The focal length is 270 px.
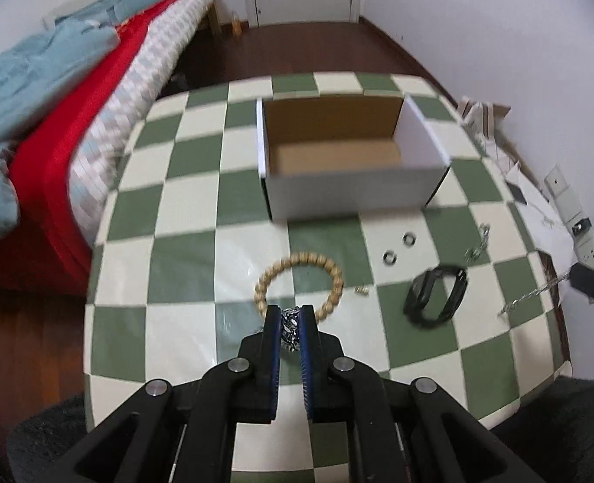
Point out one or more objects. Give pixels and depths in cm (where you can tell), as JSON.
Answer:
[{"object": "black wristband", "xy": [438, 295], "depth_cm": 22.8}, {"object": "bed", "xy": [47, 100]}, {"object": "open cardboard box", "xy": [351, 165]}, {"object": "thin silver necklace", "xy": [533, 295]}, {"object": "silver curb chain", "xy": [290, 328]}, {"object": "beaded bracelet", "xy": [299, 284]}]

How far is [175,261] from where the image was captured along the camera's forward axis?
0.817 feet

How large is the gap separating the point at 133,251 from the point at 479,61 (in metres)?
1.288

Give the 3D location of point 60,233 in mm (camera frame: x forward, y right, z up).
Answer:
(311, -391, 13)

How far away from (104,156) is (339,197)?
0.380 metres

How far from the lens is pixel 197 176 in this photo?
0.983ft

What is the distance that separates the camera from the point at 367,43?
141.4 cm

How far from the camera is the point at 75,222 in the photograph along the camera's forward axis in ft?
1.017

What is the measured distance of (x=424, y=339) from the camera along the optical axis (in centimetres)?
21.0

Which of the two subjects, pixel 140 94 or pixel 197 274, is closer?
pixel 197 274

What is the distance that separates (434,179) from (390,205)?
5.4 cm

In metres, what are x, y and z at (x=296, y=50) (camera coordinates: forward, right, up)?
(1.333, 0.009, 1.177)

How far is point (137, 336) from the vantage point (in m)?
0.213

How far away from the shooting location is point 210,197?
0.285 m

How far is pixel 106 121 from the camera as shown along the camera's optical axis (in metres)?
0.359

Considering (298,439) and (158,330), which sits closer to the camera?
(298,439)

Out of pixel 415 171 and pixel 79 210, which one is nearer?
pixel 415 171

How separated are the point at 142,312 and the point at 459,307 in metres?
0.312
